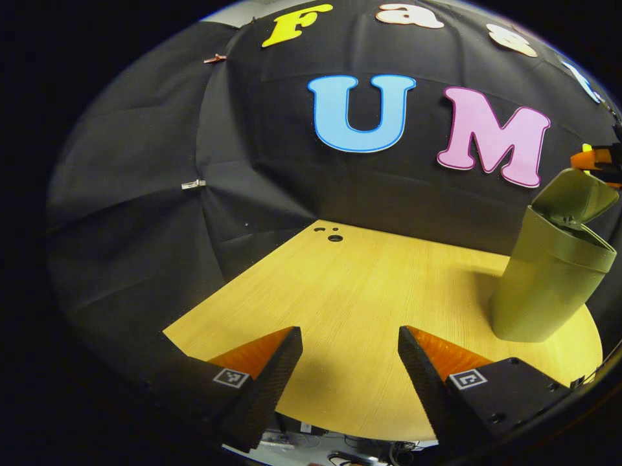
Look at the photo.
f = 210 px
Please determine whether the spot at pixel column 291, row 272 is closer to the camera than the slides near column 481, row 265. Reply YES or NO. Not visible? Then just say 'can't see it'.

can't see it

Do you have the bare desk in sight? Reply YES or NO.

YES

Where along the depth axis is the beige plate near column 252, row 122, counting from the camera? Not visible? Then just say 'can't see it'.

can't see it

